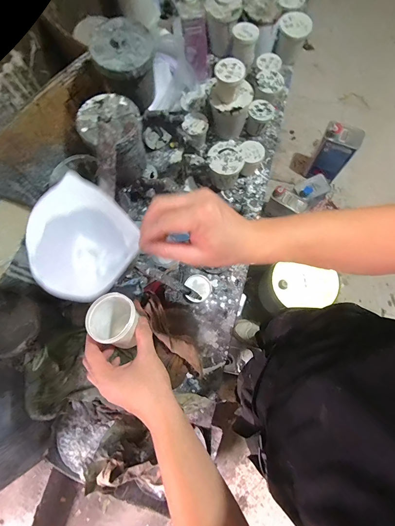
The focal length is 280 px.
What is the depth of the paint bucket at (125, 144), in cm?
46.5
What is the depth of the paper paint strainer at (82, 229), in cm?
30.9
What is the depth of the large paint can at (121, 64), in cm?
51.3
